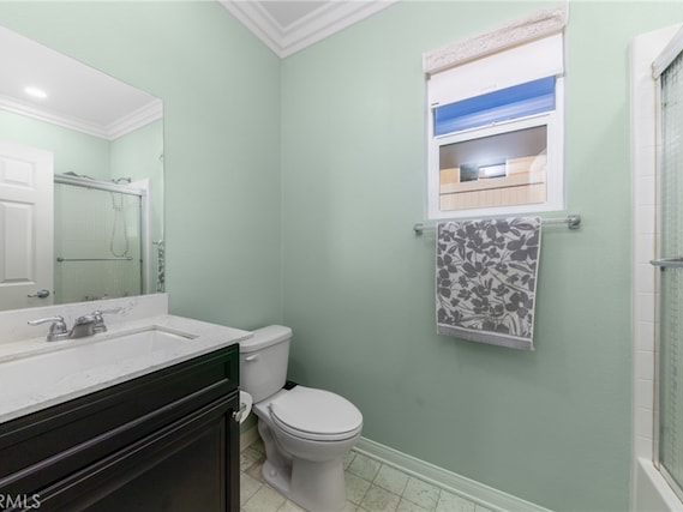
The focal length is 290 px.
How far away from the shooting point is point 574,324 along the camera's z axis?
1.22 metres

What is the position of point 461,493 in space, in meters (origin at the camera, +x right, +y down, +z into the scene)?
(0.56, 1.13, 1.41)

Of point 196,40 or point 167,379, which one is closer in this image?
point 167,379

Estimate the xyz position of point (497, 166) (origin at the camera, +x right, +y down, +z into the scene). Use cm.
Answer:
(70, -41, 135)

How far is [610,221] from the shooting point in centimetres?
117

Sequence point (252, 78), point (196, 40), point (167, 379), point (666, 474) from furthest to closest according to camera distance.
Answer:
1. point (252, 78)
2. point (196, 40)
3. point (666, 474)
4. point (167, 379)

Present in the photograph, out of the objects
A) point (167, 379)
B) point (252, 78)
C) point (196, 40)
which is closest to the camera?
point (167, 379)

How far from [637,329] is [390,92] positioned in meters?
1.47

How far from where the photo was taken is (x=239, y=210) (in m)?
1.64

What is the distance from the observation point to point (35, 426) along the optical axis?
534mm

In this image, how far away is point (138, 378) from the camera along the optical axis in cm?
70

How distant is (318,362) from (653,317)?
151 centimetres

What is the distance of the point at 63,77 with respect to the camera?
1011 mm

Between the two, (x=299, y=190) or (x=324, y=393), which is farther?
(x=299, y=190)

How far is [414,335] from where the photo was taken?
5.01 ft

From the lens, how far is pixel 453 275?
4.48ft

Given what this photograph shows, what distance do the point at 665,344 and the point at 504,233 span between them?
63 centimetres

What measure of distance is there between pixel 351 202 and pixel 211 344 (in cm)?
109

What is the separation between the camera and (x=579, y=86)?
3.94ft

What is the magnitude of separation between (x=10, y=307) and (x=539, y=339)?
196 centimetres

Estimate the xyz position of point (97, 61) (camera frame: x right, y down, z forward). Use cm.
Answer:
(-96, -77, 109)

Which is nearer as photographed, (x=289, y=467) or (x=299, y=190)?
(x=289, y=467)

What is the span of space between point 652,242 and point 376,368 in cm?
126
